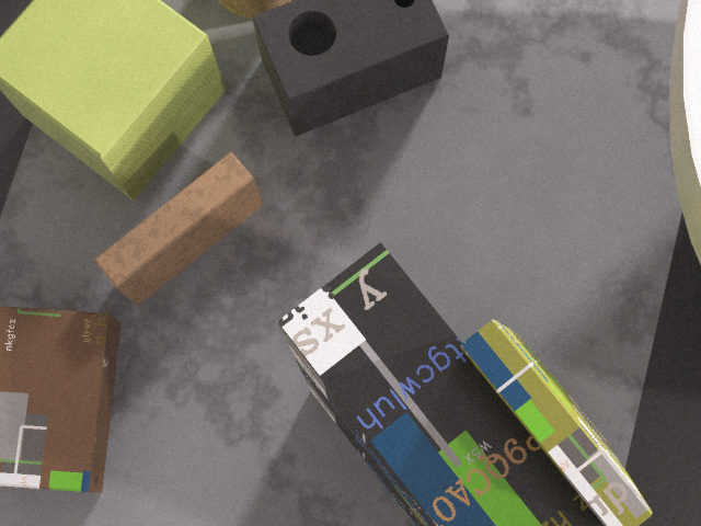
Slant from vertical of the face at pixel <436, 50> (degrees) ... 0
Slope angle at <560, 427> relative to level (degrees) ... 12
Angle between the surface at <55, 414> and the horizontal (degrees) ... 0
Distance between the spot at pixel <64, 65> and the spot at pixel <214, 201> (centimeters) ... 6.9
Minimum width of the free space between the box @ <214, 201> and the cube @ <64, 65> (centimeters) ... 2.1
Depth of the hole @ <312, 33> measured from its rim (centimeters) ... 1.6
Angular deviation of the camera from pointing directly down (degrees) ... 12
